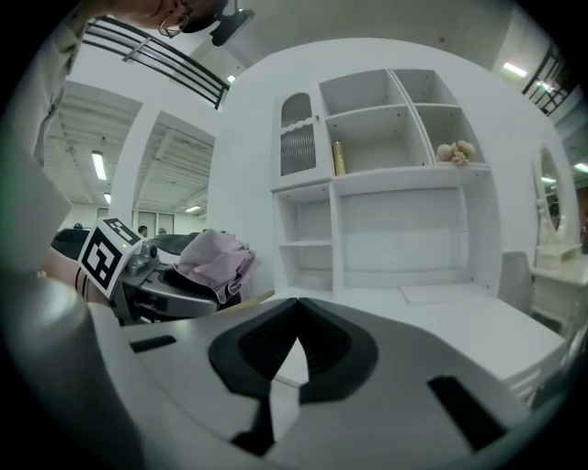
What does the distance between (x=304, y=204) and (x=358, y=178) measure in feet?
1.294

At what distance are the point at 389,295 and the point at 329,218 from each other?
1.607 ft

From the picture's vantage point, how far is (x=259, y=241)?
104.1 centimetres

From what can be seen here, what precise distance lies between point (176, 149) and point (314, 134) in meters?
2.990

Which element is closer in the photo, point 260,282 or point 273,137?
point 273,137

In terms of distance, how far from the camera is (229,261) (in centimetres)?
15.2

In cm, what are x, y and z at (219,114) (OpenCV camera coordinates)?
(-113.7, -178.5, 154.4)

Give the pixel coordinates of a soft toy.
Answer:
(453, 151)

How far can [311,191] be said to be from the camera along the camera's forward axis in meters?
0.624

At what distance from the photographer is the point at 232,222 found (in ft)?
3.975

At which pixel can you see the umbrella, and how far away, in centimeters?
(217, 257), 14.4 centimeters

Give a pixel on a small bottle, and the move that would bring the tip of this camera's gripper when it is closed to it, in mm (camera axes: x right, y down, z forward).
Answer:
[339, 157], offset (215, -409, 481)

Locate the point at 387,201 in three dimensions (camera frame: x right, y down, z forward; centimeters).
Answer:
(47.5, -16.3, 63.0)

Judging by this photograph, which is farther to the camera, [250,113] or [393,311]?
[250,113]

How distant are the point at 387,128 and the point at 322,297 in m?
0.893

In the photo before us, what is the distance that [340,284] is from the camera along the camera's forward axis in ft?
1.866

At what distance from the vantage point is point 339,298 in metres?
0.542

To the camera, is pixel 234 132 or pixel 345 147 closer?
pixel 345 147

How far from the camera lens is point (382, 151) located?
24.44 inches

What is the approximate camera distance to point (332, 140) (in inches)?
24.58
